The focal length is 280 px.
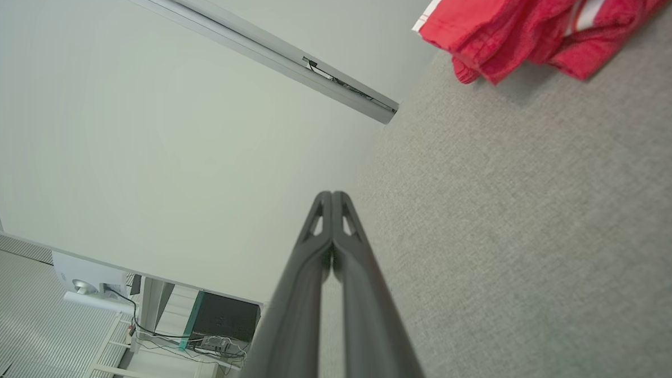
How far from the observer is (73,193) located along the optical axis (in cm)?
86.7

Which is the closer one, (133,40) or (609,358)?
(609,358)

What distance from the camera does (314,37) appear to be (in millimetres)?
594

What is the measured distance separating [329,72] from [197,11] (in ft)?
1.00

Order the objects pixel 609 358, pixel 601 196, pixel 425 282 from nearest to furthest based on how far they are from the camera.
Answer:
pixel 609 358 → pixel 601 196 → pixel 425 282

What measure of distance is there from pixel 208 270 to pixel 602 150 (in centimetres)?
122.6

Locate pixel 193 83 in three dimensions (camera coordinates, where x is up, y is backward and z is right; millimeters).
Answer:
(257, -659, -344)

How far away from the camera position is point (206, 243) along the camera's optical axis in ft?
3.33

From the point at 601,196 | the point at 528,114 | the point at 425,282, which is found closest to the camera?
the point at 601,196

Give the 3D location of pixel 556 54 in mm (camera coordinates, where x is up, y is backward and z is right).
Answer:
(81, -160, 133)

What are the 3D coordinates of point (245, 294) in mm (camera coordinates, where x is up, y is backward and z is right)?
(-462, -1220, -400)

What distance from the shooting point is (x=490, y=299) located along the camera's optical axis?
6.40 inches

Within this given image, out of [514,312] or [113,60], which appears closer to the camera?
[514,312]

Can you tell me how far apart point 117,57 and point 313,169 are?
543mm

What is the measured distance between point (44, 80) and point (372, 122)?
0.83 m

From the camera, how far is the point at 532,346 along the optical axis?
135 mm

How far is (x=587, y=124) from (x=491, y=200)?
66 millimetres

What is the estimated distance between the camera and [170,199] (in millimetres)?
883

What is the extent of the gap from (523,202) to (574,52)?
0.297ft

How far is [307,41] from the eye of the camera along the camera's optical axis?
599mm

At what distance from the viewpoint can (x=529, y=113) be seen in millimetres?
181

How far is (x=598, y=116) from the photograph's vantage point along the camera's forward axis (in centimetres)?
14.2

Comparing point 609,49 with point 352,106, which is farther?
point 352,106
